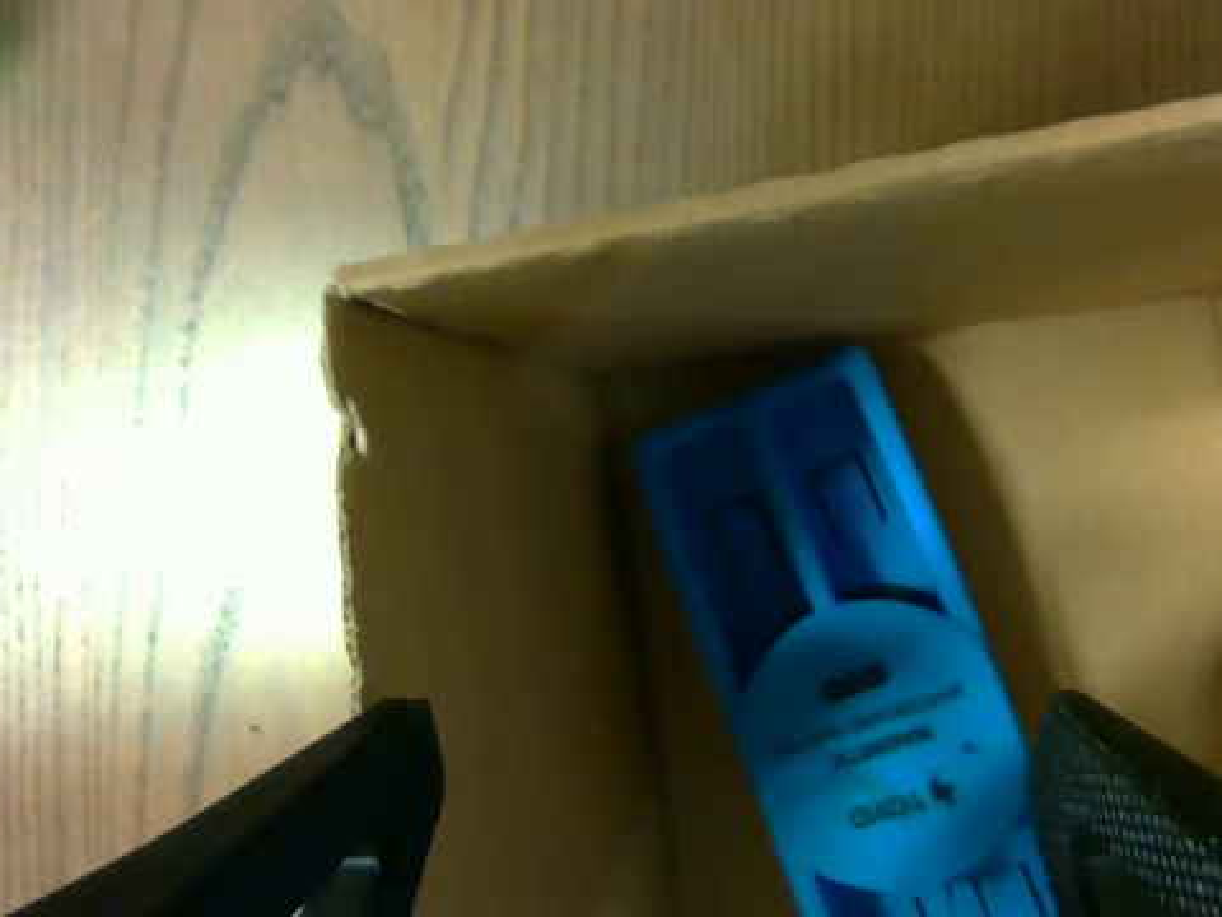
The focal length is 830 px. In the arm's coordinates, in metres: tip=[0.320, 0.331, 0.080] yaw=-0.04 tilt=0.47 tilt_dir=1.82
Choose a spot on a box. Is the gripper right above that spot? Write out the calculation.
Box: pixel (1210, 342)
Spot straight below the gripper: (777, 641)
Gap right in the image ≈ 0.089 m
Gap up in the image ≈ 0.061 m
Image right, in the arm's axes = (cos(yaw), sin(yaw)) = (cos(-0.04), sin(-0.04)) = (0.999, -0.040)
Image up, in the arm's axes = (-sin(yaw), cos(yaw)) = (0.040, 0.999)
Move = gap right * image right + gap up * image up = 0.089 * (0.999, -0.040) + 0.061 * (0.040, 0.999) = (0.091, 0.057) m
New position = tip + move = (0.320, 0.331) + (0.091, 0.057) = (0.411, 0.388) m
Length of the move = sqrt(0.091^2 + 0.057^2) = 0.107 m
Lined up (within 0.02 m)? 0.107 >= 0.02, so no
